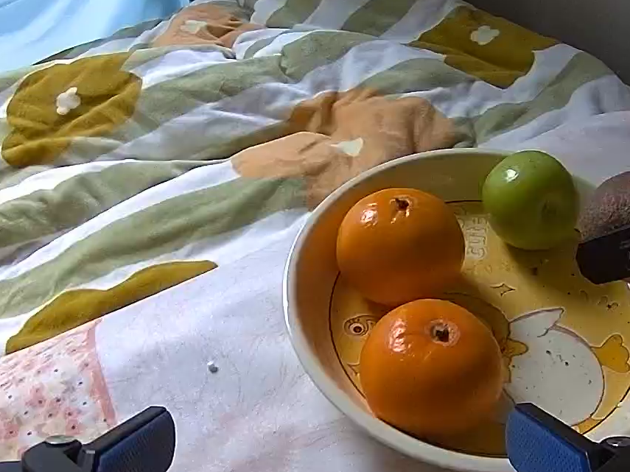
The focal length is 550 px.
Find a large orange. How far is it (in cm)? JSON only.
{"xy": [399, 243], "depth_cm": 24.5}
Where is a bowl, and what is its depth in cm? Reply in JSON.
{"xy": [600, 356], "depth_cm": 24.5}
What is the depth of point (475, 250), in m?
0.297
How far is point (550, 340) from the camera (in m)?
0.254
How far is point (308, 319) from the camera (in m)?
0.248
